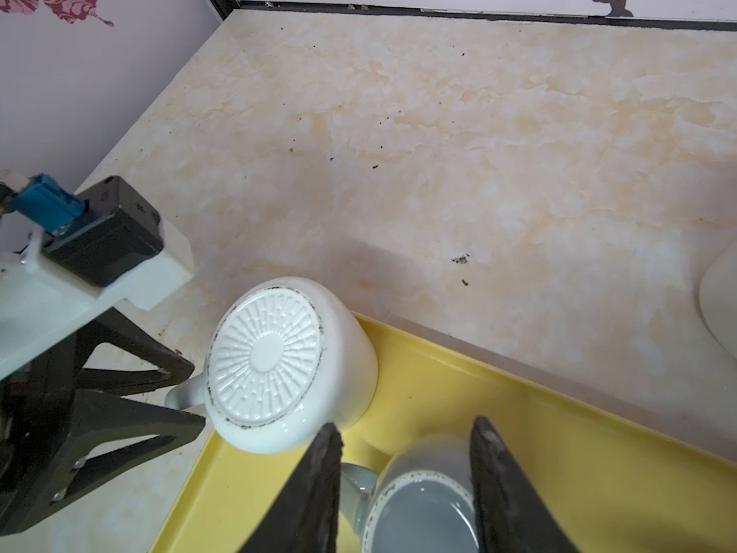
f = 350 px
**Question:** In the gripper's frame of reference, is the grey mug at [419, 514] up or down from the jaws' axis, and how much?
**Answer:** down by 6.3 cm

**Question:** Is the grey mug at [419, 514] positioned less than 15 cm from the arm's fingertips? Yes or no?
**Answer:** yes

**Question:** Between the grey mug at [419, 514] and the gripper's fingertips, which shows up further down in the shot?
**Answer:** the grey mug at [419, 514]

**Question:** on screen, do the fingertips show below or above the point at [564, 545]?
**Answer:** above

